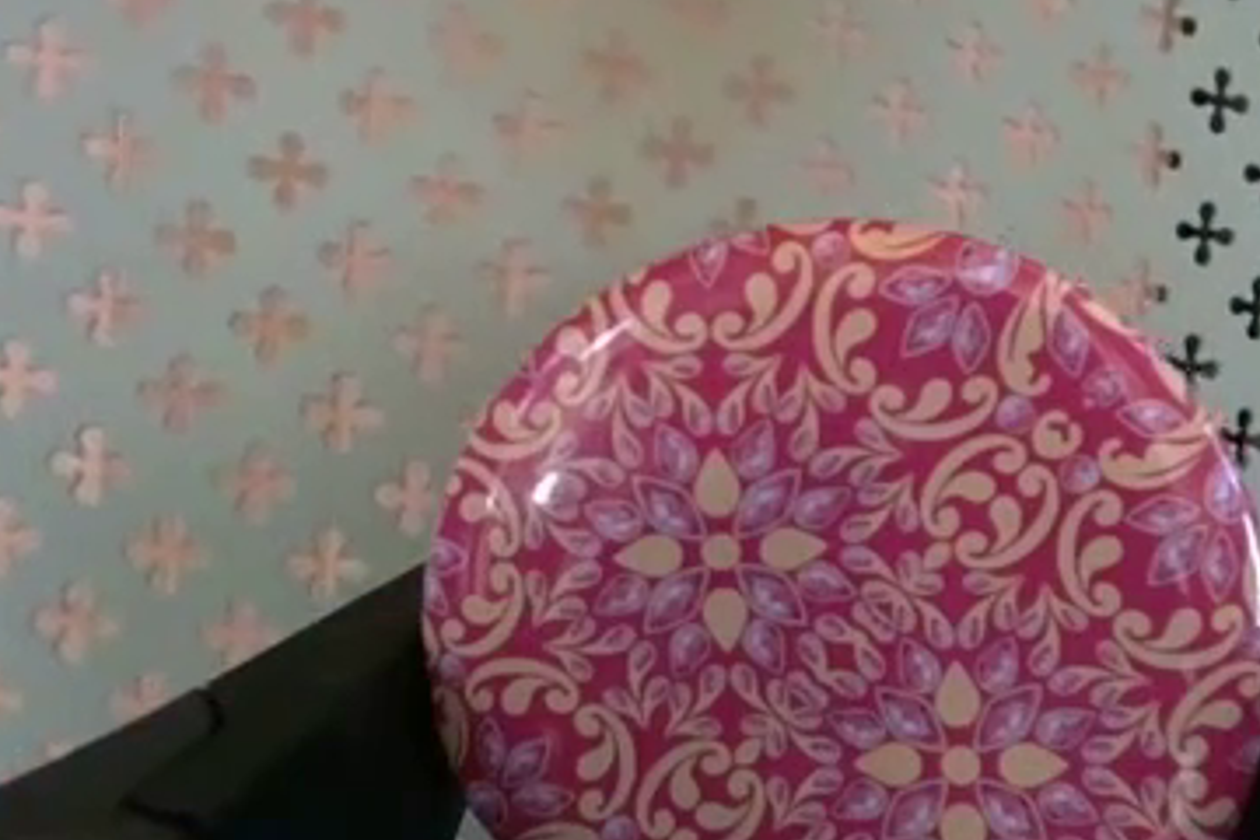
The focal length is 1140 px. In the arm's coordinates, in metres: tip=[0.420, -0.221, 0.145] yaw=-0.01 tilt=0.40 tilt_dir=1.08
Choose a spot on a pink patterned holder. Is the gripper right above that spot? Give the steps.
Pink patterned holder: at (852, 617)
Going straight down, the gripper lands at: (842, 602)
Gap right in the picture ≈ -0.008 m
Gap up in the picture ≈ 0.004 m
Picture right, in the arm's axes = (cos(yaw), sin(yaw)) = (cos(-0.01), sin(-0.01)) = (1.000, -0.010)
Picture up, in the arm's axes = (-sin(yaw), cos(yaw)) = (0.010, 1.000)
Move = gap right × picture right + gap up × picture up = -0.008 × (1.000, -0.010) + 0.004 × (0.010, 1.000) = (-0.008, 0.004) m
New position = tip + move = (0.420, -0.221) + (-0.008, 0.004) = (0.412, -0.217) m
Length of the move = √((-0.008)² + 0.004²) = 0.009 m
Lined up (within 0.02 m)? 0.009 < 0.02, so yes
